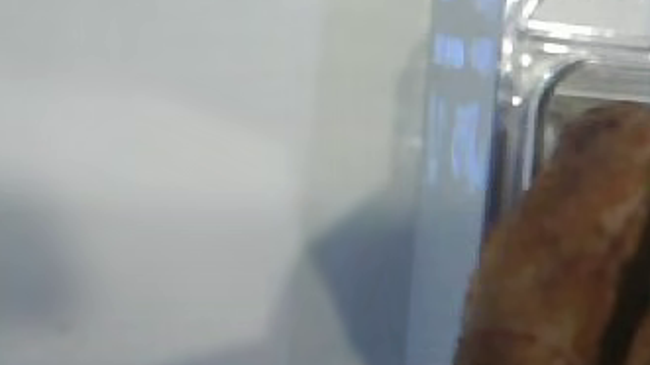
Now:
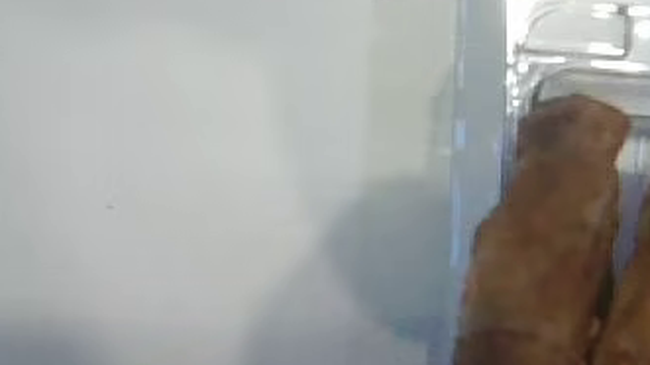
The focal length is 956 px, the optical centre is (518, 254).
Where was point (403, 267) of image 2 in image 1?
[359, 279]
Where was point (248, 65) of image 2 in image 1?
[167, 26]
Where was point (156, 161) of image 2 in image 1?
[48, 144]
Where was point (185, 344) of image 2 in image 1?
out of view
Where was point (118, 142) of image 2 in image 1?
out of view
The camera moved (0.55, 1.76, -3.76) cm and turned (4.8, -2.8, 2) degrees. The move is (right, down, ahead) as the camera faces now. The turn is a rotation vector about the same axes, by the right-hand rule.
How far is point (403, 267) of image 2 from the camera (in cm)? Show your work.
Match in image 1: (359, 279)
Lens distortion: small
Without the rotation = (359, 279) rotated by (-4.8, 2.8, -2) degrees = (408, 364)
Shift in y = 364 - 267 = 97 px
Pixels from centre = 364 - 254 = 110 px
Depth = (focal length * move down - pixels from centre * move ahead) / shift = (956 * 1.76 - 110 * (-3.76)) / 97 = (1682.56 - (-413.6)) / 97 = 2096.16 / 97 = 21.6 cm
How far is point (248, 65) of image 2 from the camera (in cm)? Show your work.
Match in image 1: (167, 26)
Lens distortion: small
Without the rotation = (167, 26) rotated by (-4.8, 2.8, -2) degrees = (218, 123)
Shift in y = 123 - 65 = 58 px
Pixels from centre = 123 - 254 = -131 px
Depth = (focal length * move down - pixels from centre * move ahead) / shift = (956 * 1.76 - (-131) * (-3.76)) / 58 = (1682.56 - 492.56) / 58 = 1190 / 58 = 20.5 cm
